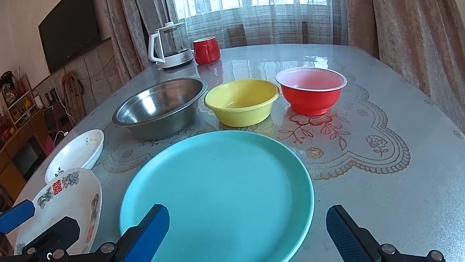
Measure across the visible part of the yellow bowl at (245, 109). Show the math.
Real size ≈ 9.7 cm
Edges: (211, 109), (278, 96)
Size in pixels = sqrt((278 - 211)^2 + (109 - 96)^2) = 68 px
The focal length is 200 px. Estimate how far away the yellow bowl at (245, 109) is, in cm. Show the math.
Distance = focal length * real size / size in pixels = 200 * 9.7 / 68 = 28.5 cm
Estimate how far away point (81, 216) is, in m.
0.18
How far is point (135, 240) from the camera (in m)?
0.07
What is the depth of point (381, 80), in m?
0.41
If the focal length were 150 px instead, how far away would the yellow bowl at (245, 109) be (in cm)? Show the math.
Distance = focal length * real size / size in pixels = 150 * 9.7 / 68 = 21.4 cm
